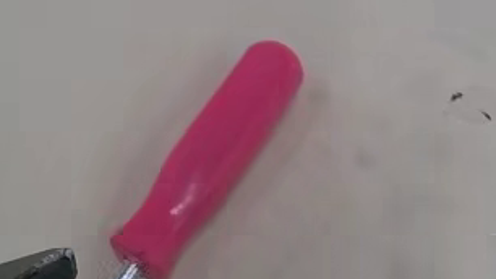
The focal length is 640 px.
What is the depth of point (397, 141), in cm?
20.9
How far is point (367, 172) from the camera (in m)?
0.20
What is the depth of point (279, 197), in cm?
19.9
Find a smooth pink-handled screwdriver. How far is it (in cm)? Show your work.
Location: (229, 132)
Edge pixels: (144, 200), (193, 235)
Size in the image = √((193 - 144)² + (235 - 200)²) = 60 px
Real size ≈ 1.8 cm
Distance = focal length · real size / size in the image = 640 · 1.8 / 60 = 19.2 cm
